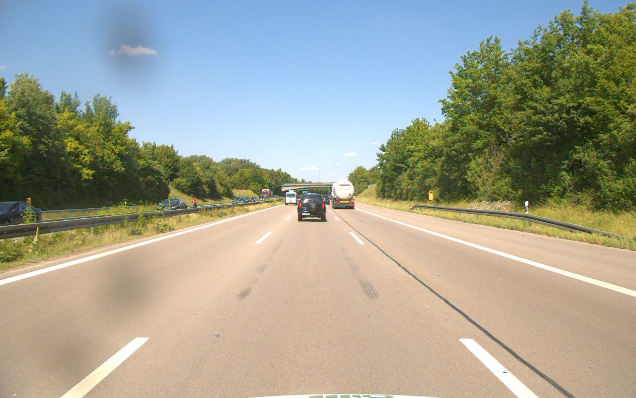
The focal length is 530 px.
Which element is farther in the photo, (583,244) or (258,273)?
(583,244)

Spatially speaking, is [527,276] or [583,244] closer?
[527,276]

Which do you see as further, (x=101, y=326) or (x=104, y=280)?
(x=104, y=280)

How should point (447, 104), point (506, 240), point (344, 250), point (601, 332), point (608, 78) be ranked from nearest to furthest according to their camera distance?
point (601, 332)
point (344, 250)
point (506, 240)
point (608, 78)
point (447, 104)

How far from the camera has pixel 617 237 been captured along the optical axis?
17.4 metres

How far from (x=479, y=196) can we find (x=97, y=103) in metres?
58.5

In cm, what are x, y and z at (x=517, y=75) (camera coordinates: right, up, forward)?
(1405, 825, 3862)

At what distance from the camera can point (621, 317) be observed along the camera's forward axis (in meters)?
6.89

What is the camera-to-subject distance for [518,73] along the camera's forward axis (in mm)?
37657

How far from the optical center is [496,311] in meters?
7.33

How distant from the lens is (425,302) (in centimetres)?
791

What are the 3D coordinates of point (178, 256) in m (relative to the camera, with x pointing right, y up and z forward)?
(-3.75, -1.50, 13.88)

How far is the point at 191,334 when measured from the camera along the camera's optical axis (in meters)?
6.08

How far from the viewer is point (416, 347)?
5535 millimetres

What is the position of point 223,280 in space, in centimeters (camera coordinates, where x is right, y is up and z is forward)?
(-186, -150, 996)

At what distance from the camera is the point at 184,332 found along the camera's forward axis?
6.11 meters

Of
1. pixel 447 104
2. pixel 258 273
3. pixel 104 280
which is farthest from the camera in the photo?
pixel 447 104

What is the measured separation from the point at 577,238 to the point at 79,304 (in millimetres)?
17655

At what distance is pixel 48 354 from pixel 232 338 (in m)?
1.81

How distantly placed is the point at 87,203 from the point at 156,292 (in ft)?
220

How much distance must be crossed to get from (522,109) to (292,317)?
116 feet

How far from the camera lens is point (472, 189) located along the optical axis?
1901 inches

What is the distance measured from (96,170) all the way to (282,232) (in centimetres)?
5341
